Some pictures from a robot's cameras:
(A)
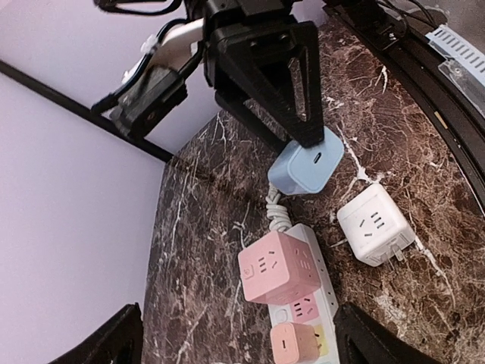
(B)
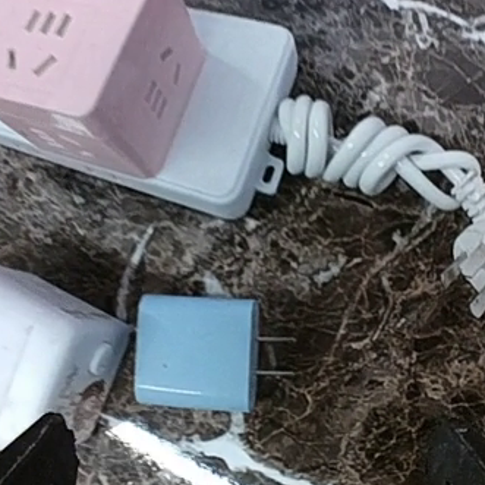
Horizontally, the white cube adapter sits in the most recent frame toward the left.
